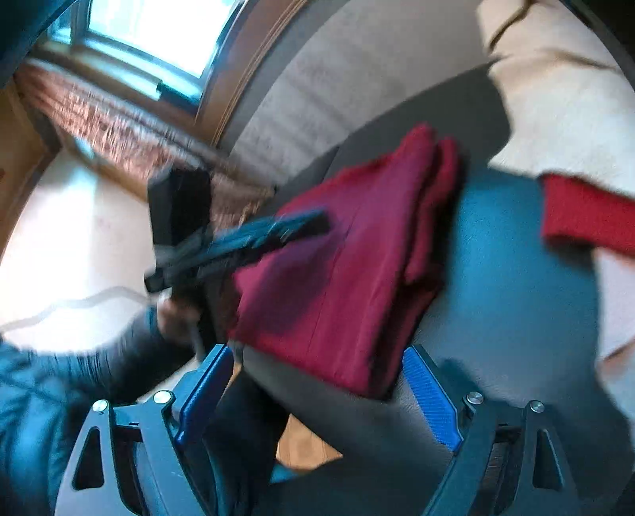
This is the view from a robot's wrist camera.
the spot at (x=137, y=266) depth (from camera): 162.6 cm
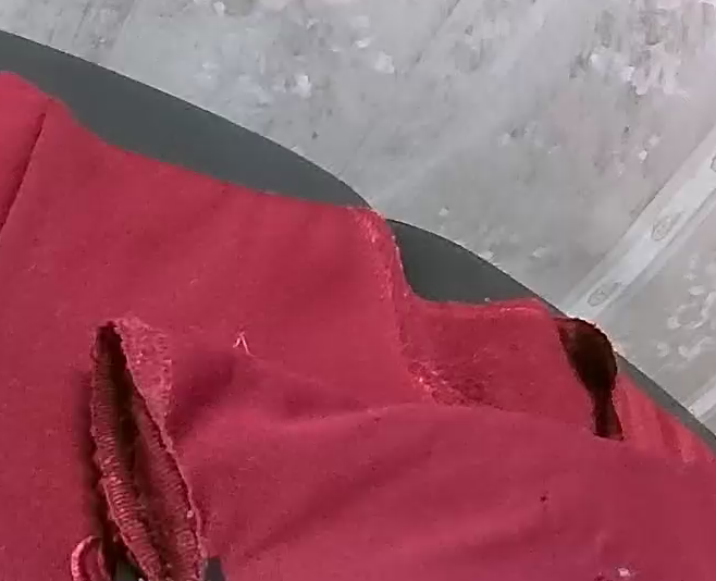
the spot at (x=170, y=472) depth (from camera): 12.4 cm
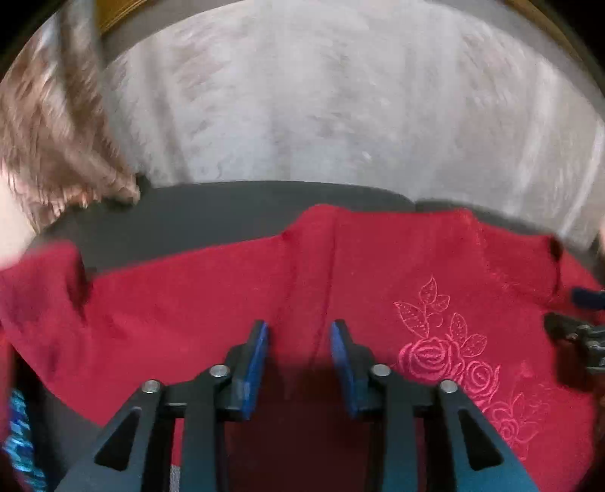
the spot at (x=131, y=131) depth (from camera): 25.9 cm
